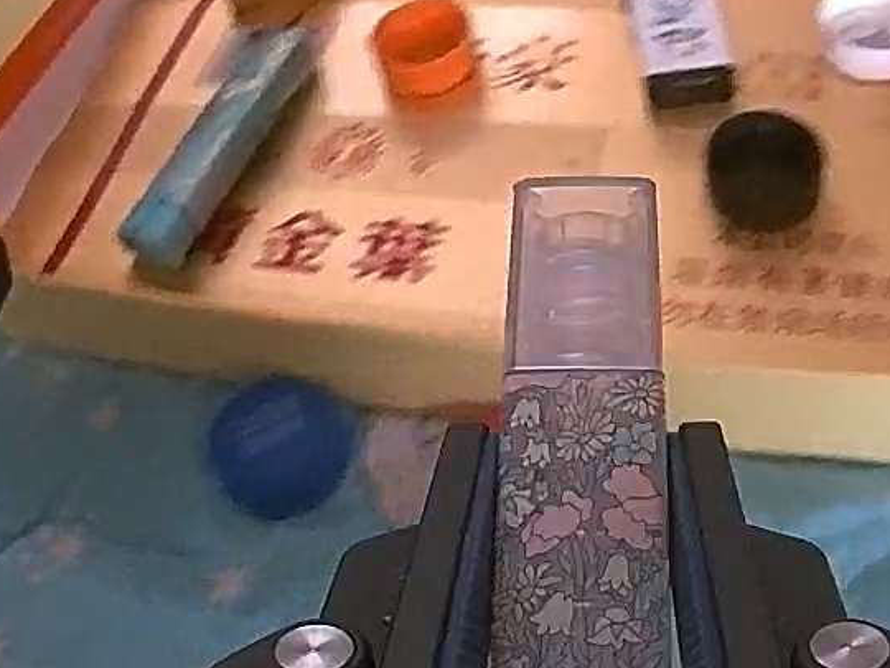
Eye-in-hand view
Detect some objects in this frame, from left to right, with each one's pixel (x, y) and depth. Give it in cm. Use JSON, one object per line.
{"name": "blue bottle cap", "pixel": [279, 447], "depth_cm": 20.2}
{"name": "black bottle cap", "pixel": [765, 169], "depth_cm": 24.1}

